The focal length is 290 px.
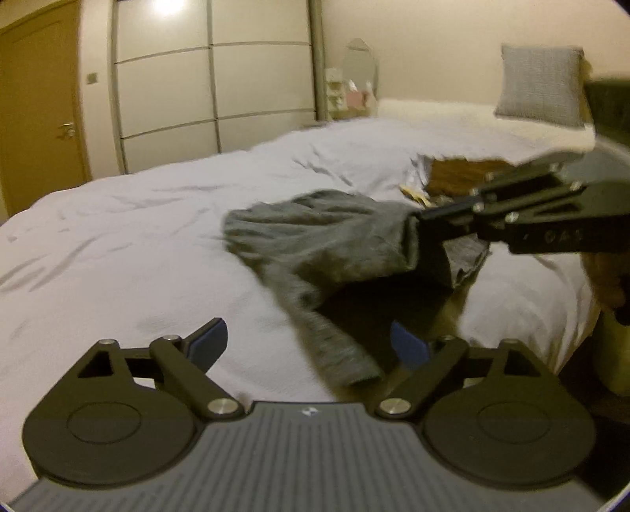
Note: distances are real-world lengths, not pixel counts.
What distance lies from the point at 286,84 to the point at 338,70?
434 millimetres

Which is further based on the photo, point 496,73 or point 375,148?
point 496,73

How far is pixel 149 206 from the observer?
588 mm

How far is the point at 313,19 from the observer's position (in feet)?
6.321

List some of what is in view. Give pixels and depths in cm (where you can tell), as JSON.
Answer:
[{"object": "grey knit garment", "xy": [315, 240]}, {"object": "white bed", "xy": [138, 236], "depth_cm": 44.2}, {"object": "brown folded cloth", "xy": [460, 173], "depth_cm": 52.8}, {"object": "door", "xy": [39, 118]}, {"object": "wardrobe", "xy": [212, 98], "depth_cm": 183.9}, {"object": "grey pillow", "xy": [539, 84]}]

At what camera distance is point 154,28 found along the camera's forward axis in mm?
1378

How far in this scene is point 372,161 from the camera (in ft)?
2.267

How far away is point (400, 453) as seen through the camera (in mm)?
46

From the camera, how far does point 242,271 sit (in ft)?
0.974

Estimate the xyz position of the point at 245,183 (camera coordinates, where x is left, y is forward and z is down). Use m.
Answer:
(0.174, 0.706, -0.180)

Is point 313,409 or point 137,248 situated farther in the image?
point 137,248

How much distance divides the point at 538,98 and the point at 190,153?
2160mm

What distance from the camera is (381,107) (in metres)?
1.630

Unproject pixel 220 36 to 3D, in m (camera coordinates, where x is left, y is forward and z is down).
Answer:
(0.711, 1.654, -1.648)

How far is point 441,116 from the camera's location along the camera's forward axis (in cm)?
126.0

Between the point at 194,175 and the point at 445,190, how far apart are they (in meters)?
0.715

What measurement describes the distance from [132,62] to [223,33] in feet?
2.359

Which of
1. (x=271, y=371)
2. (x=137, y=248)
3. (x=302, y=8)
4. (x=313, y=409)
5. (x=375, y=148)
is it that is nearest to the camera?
(x=313, y=409)
